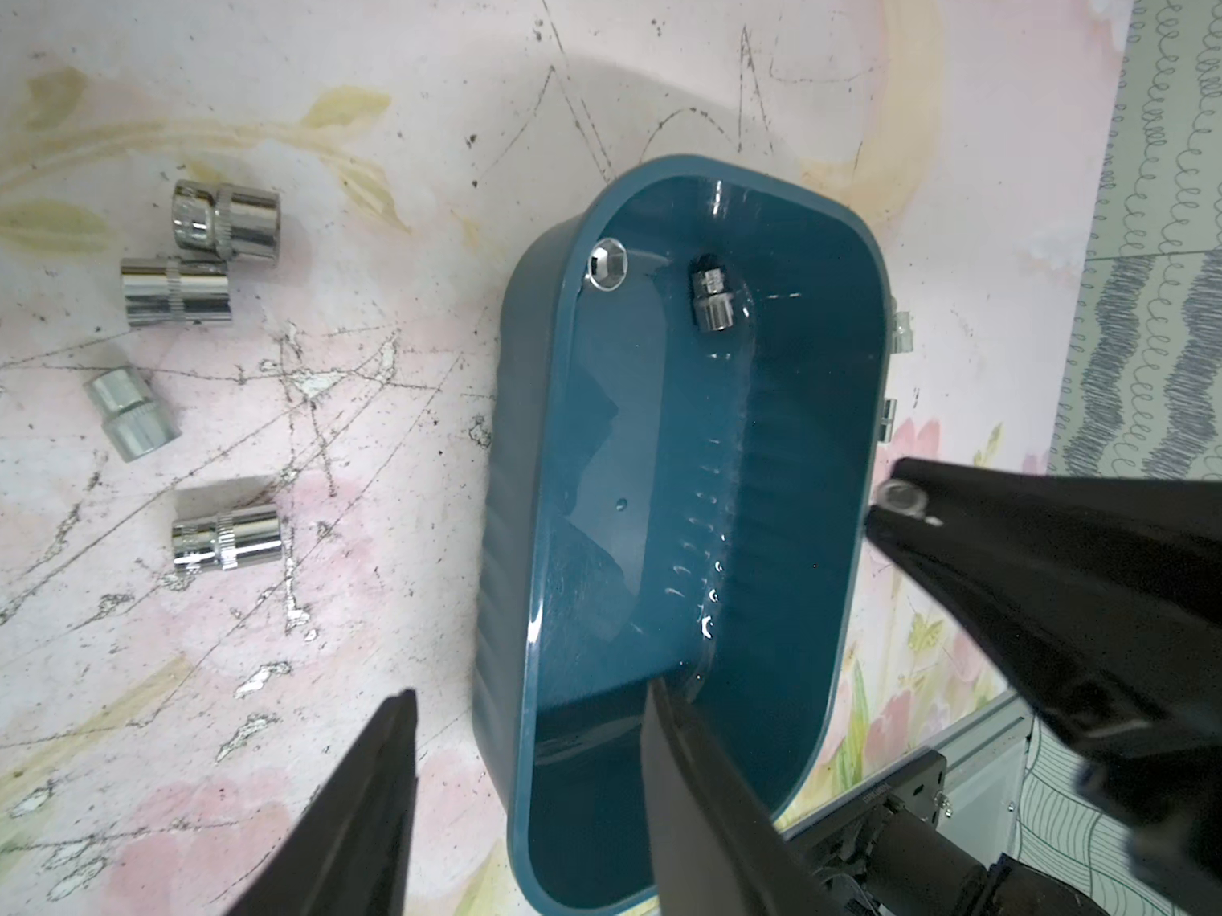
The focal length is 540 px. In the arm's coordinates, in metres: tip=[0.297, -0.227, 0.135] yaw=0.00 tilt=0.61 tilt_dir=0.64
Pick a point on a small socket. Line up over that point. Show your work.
Small socket: pixel (224, 218)
Where the gripper would land: (371, 531)
Error right in the picture ~ -0.041 m
Error up in the picture ~ 0.095 m
Picture right, in the arm's axes = (cos(yaw), sin(yaw)) = (cos(0.00), sin(0.00)) = (1.000, 0.000)
Picture up, in the arm's axes = (-sin(yaw), cos(yaw)) = (0.000, 1.000)
Move = error right * picture right + error up * picture up = -0.041 * (1.000, 0.000) + 0.095 * (0.000, 1.000) = (-0.041, 0.095) m
Target = tip + move = (0.297, -0.227) + (-0.041, 0.095) = (0.256, -0.132) m
Length of the move = sqrt((-0.041)**2 + 0.095**2) = 0.103 m
Lined up before the move (within 0.02 m)? 0.103 >= 0.02, so no
